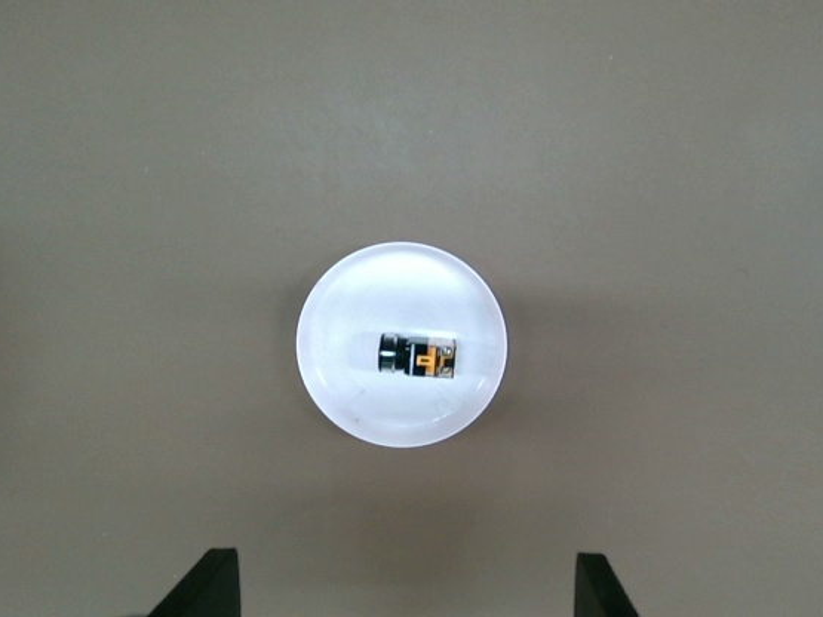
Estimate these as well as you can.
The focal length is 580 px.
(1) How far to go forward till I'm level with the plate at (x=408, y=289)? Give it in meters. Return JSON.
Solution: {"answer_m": 0.353}
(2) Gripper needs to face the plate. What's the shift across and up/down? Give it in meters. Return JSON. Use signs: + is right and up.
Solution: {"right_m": -0.022, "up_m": 0.080}
